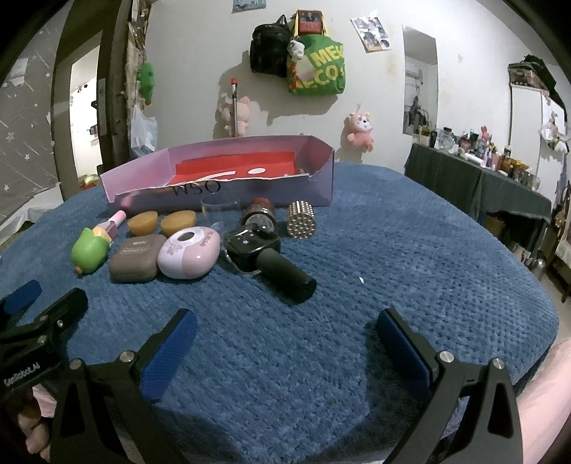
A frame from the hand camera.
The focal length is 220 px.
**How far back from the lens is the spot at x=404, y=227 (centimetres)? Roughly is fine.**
That's 21 centimetres.

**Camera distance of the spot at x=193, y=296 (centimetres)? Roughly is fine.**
13 centimetres.

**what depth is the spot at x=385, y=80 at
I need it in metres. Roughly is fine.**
Approximately 0.99 metres.

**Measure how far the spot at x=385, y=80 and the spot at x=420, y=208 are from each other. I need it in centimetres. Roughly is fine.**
My estimate is 133 centimetres.

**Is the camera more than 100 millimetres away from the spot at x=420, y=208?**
yep

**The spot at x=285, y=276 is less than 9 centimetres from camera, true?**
nope

